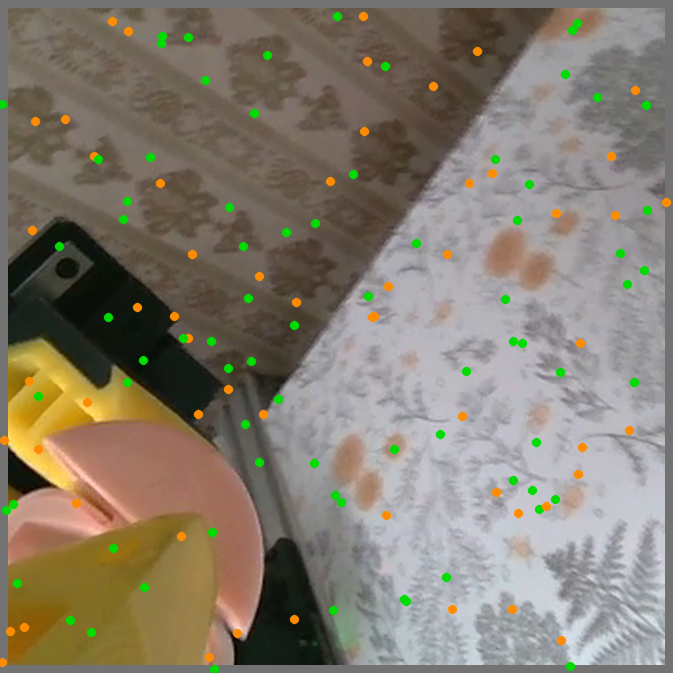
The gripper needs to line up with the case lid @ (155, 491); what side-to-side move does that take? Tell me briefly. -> About 1.8 in left.
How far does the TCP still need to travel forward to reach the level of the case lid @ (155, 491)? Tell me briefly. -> Estimated 0.9 in.
